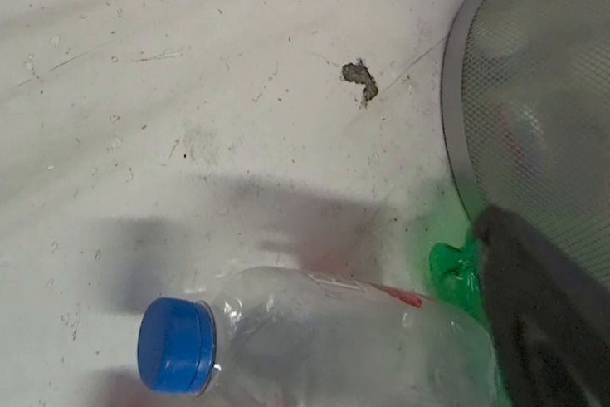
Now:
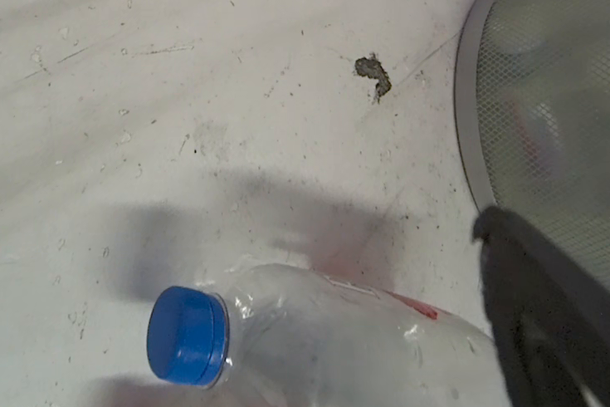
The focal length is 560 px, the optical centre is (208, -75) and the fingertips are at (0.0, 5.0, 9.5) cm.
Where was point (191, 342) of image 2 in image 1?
[179, 351]
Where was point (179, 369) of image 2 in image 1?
[168, 378]
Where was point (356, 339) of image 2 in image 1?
[344, 335]
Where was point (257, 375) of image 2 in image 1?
[247, 376]
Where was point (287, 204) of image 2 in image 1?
[276, 207]
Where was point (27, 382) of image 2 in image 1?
[21, 382]
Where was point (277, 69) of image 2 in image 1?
[265, 75]
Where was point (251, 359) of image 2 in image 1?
[240, 360]
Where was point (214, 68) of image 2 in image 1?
[203, 75]
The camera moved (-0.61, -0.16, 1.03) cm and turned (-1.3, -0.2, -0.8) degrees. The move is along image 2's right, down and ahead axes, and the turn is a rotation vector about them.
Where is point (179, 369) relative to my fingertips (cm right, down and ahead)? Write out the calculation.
In image 1: (168, 378)
Lens distortion: small
Corrected for the turn = (168, 378) rotated by (1.3, 0.2, 0.8) degrees = (165, 357)
Disparity in x = 165 − 179 = -14 px
Pixels from centre = 165 − 208 = -43 px
Depth = (focal length × move right − pixels from centre × move ahead) / disparity = (560 × (-0.61) − (-43) × 1.03) / (-14) = (-341.6 − (-44.29)) / (-14) = -297.31 / (-14) = 21.2 cm
Right of the camera ≈ -1.1 cm
Down from the camera ≈ 15.7 cm
Offset = (right, down, depth) − fingertips = (-1.1, 15.7, 21.2) − (0.0, 5.0, 9.5) = (-1.1, 10.7, 11.7) cm
Would closing now pinch that exact spot? no
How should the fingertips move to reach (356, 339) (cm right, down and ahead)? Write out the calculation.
In image 1: (344, 335)
Lens distortion: small
Corrected for the turn = (344, 335) rotated by (1.3, 0.2, 0.8) degrees = (338, 318)
Disparity in y = 318 − 339 = -21 px
Pixels from centre = 318 − (-75) = 393 px
Depth = (focal length × move down − pixels from centre × move ahead) / disparity = (560 × (-0.16) − 393 × 1.03) / (-21) = (-89.6 − 404.79) / (-21) = -494.39 / (-21) = 23.5 cm
Right of the camera ≈ 6.2 cm
Down from the camera ≈ 16.2 cm
Offset = (right, down, depth) − fingertips = (6.2, 16.2, 23.5) − (0.0, 5.0, 9.5) = (6.2, 11.2, 14.0) cm
Would closing now pinch that exact spot? no
